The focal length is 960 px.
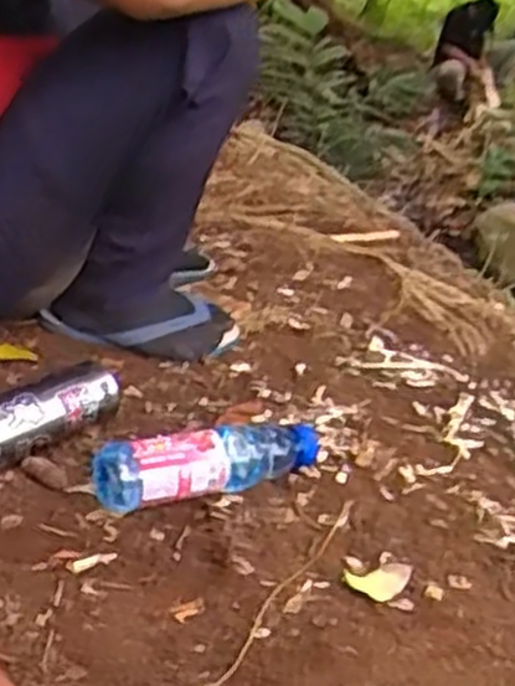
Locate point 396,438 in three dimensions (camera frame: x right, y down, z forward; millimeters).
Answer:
(157, 109, 1096)

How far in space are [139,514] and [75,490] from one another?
2.62 inches

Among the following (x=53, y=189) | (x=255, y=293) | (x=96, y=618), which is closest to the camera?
(x=96, y=618)

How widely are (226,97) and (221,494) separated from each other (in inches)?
14.68

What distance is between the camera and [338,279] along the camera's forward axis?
155.4 cm

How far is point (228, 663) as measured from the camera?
72.1cm

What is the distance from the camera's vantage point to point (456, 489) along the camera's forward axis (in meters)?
1.033

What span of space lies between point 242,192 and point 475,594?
3.691ft

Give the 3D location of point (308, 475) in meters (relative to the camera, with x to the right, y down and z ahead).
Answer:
(0.052, 0.136, 0.980)

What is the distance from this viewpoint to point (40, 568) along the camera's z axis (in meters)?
0.788

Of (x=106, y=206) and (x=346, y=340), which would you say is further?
(x=346, y=340)

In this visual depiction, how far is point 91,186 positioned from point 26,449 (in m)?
0.288

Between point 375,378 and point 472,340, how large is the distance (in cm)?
36.4

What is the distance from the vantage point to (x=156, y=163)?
3.254ft

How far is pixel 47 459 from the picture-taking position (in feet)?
3.008

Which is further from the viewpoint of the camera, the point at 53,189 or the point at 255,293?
the point at 255,293

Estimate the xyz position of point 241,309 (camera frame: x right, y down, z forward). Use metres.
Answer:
(-0.023, -0.044, 1.336)

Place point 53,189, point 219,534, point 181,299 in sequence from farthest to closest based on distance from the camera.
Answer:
point 181,299 > point 53,189 > point 219,534

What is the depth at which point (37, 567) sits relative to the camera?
0.789 m

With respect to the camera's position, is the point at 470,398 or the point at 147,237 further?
the point at 470,398

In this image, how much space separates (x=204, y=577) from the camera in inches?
31.93

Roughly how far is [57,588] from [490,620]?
0.388 meters

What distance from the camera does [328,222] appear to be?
1.831m
